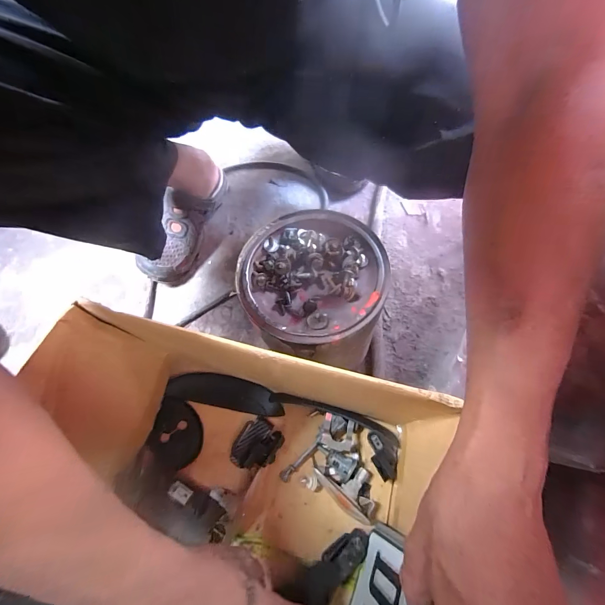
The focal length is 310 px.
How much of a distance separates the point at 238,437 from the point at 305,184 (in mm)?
498

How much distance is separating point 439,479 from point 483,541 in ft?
0.113

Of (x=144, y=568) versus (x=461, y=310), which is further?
(x=461, y=310)

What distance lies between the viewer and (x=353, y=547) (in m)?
0.335

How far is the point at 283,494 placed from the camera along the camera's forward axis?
0.376m

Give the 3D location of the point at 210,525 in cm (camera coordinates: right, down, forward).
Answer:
(-10.3, 25.0, 34.2)

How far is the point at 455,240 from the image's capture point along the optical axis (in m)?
0.543

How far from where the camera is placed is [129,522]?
22.4 cm

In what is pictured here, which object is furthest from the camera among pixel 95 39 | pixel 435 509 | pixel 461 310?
pixel 461 310

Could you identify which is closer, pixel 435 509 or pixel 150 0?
pixel 435 509

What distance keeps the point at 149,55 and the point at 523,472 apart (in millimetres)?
479

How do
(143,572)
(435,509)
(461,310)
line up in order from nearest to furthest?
1. (435,509)
2. (143,572)
3. (461,310)

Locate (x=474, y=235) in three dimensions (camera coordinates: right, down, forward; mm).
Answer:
(120, -47, 212)

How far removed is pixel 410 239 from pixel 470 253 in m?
0.360

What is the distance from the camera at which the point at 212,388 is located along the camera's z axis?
0.418m

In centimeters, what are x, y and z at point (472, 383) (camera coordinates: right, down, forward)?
(10.8, 5.2, 19.5)

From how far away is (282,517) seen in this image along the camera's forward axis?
36.5cm

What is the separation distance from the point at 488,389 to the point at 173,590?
0.265 meters

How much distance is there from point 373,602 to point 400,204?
1.901 ft

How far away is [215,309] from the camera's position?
0.531 m

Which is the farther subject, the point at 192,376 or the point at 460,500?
the point at 192,376

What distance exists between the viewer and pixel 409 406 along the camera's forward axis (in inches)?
13.60

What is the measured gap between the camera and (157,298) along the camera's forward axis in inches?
20.97
